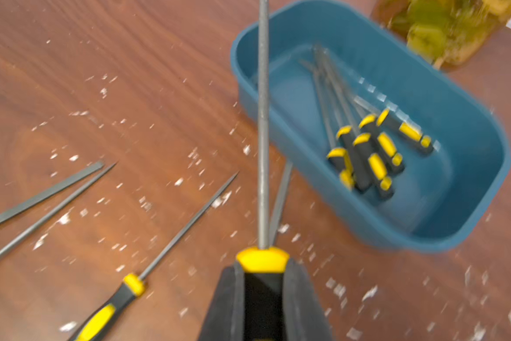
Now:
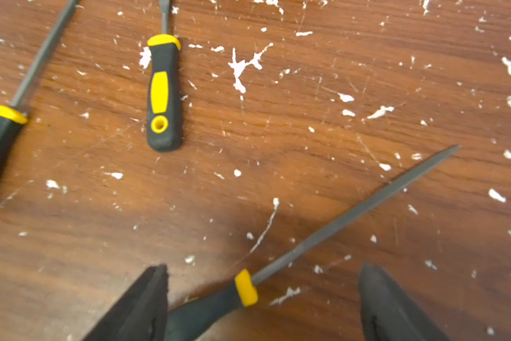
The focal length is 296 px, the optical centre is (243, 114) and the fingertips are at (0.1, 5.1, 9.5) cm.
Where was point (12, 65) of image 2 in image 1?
[147, 235]
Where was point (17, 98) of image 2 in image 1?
[146, 272]
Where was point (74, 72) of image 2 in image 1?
[186, 269]
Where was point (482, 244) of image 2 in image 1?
out of view
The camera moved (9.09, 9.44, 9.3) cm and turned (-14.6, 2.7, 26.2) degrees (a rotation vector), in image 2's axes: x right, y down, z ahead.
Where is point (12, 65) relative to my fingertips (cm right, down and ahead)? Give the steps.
In image 1: (147, 235)
Lens distortion: small
Without the rotation = (147, 235) rotated by (14.6, -2.7, -26.2) degrees = (183, 187)
Disparity in x = 183 - 12 = 171 px
Pixels from centre = 183 - 243 = -60 px
Depth = (focal length * move right - pixels from centre * move ahead) / disparity = (296 * 9.09 - (-60) * 9.3) / 171 = (2690.64 - (-558)) / 171 = 3248.64 / 171 = 19.0 cm
Right of the camera ~ -14.9 cm
Down from the camera ~ -2.9 cm
From the fingertips = (right, down, depth) - fingertips = (-14.9, -2.9, 19.0) - (0.1, 5.1, 9.5) = (-15.0, -8.0, 9.5) cm
Is that point where the fingertips would close? no
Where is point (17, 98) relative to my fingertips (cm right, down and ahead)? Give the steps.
In image 1: (146, 272)
Lens distortion: small
Without the rotation = (146, 272) rotated by (14.6, -2.7, -26.2) degrees = (199, 214)
Disparity in x = 199 - 17 = 182 px
Pixels from centre = 199 - 243 = -44 px
Depth = (focal length * move right - pixels from centre * move ahead) / disparity = (296 * 9.09 - (-44) * 9.3) / 182 = (2690.64 - (-409.2)) / 182 = 3099.84 / 182 = 17.0 cm
Right of the camera = (x - centre x) * depth / focal length = (17 - 243) * 17.0 / 296 = -13.0 cm
Down from the camera = (y - centre y) * depth / focal length = (98 - 114) * 17.0 / 296 = -0.9 cm
From the fingertips = (right, down, depth) - fingertips = (-13.0, -0.9, 17.0) - (0.1, 5.1, 9.5) = (-13.1, -6.0, 7.5) cm
Is that point where the fingertips would close? no
